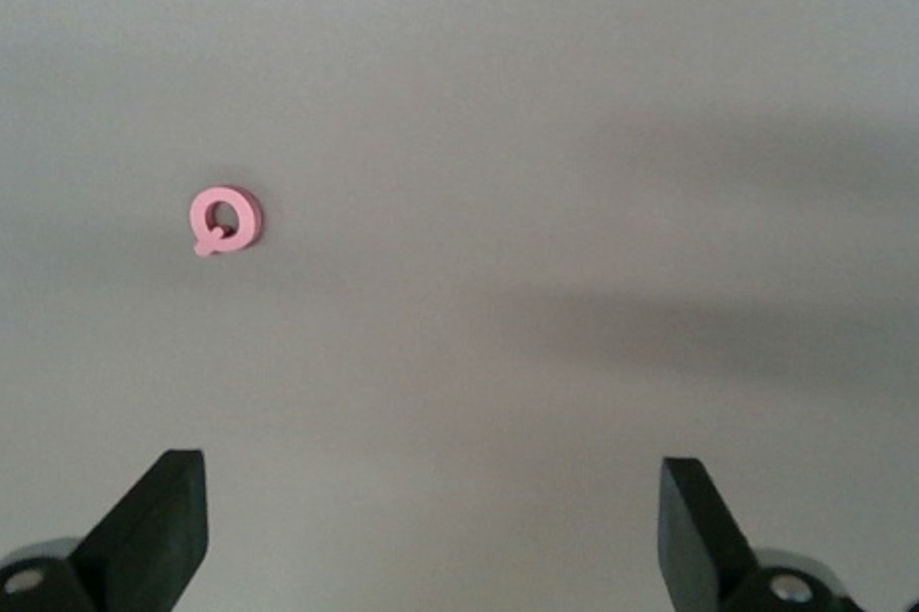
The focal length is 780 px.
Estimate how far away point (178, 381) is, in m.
0.396
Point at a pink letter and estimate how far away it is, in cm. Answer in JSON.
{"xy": [224, 224], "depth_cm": 37.2}
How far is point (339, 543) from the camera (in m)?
0.407
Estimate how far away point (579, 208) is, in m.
0.350
